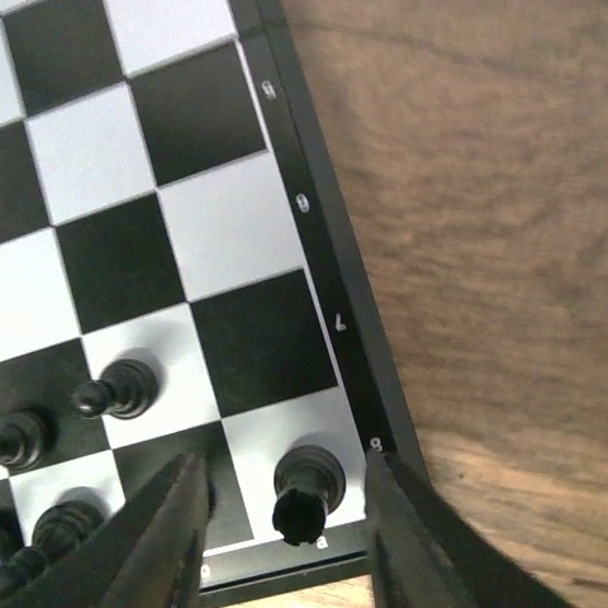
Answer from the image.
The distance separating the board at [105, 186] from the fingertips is 9.1 centimeters.
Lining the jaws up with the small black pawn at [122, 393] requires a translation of 4.0 centimeters to the left and 0.0 centimeters up.
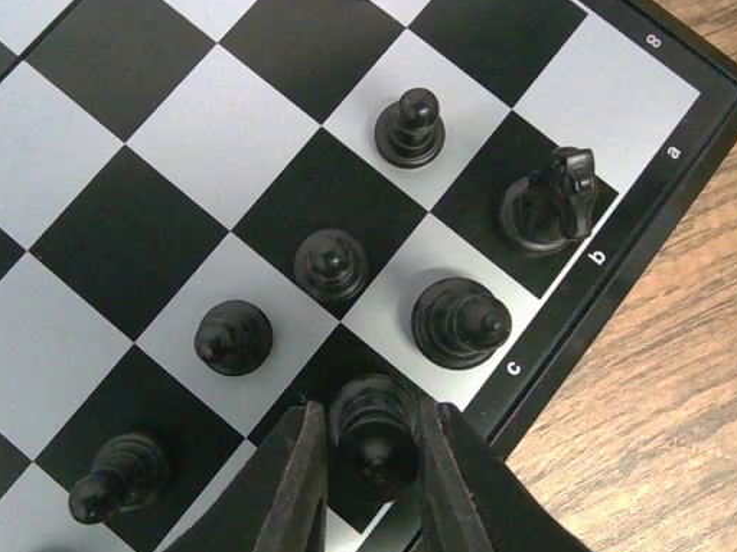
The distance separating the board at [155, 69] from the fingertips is 9.5 centimeters.
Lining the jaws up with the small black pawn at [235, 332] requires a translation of 2.6 centimeters to the left and 0.9 centimeters up.
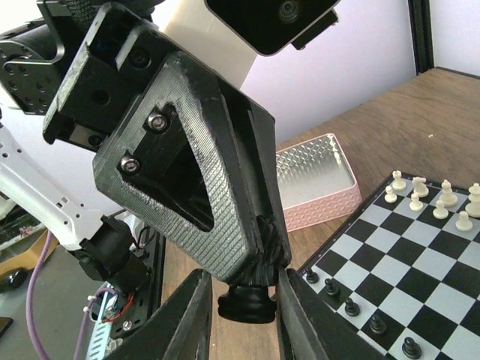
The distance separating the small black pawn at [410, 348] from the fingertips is 26.4 centimeters.
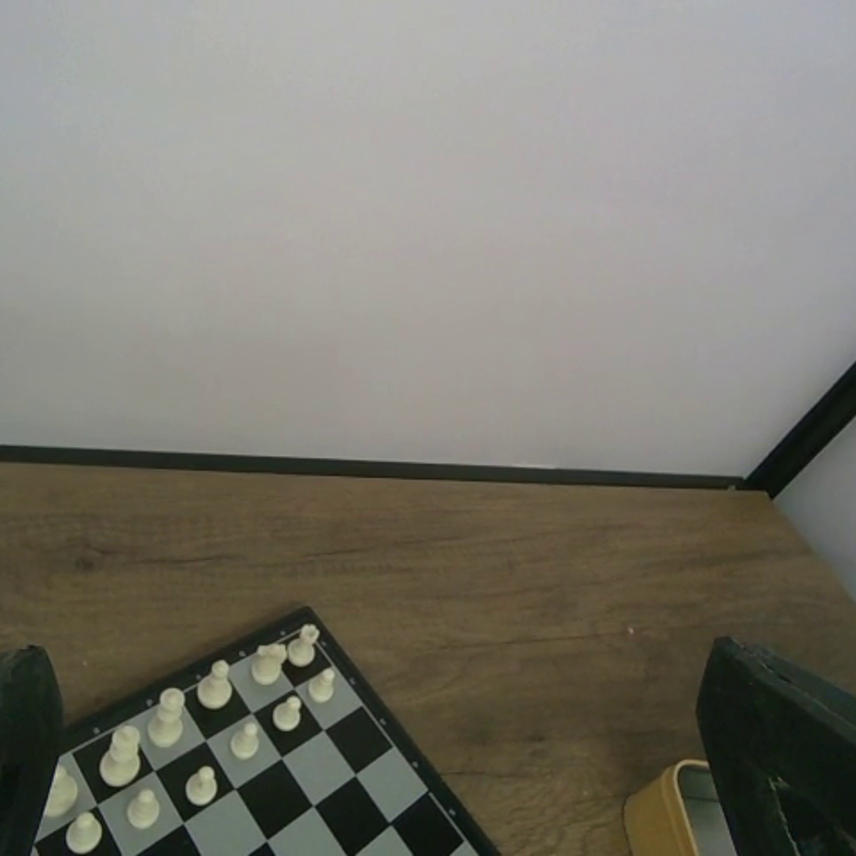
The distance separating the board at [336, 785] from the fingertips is 34.7 centimeters.
